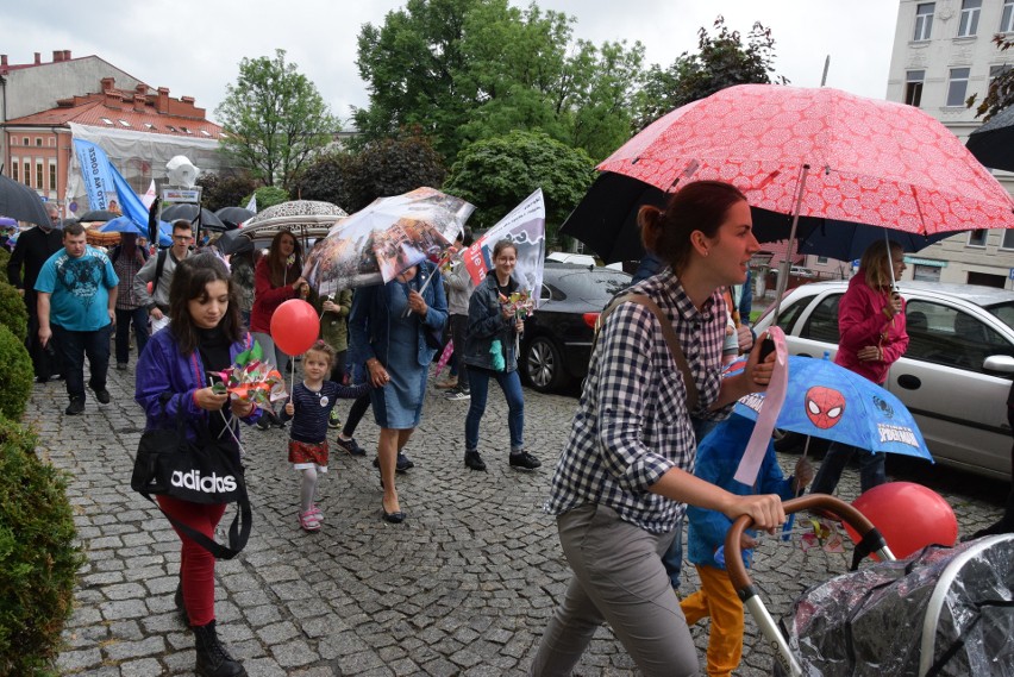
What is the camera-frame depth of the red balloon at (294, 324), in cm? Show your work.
Edges: (294, 298), (294, 356)
Physical span across the line of sight ≈ 33.3 cm
Span in pixels = 356 − 298 = 58 px
Focal length ≈ 740 px
Depth = focal length × physical span / span in pixels = 740 × 33.3 / 58 = 424.9 cm
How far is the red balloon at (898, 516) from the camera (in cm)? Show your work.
Edges: (851, 504), (957, 539)
Physical span across the line of sight ≈ 39.5 cm
Span in pixels = √((957 − 851)² + (539 − 504)²) = 112 px
Depth = focal length × physical span / span in pixels = 740 × 39.5 / 112 = 261.0 cm
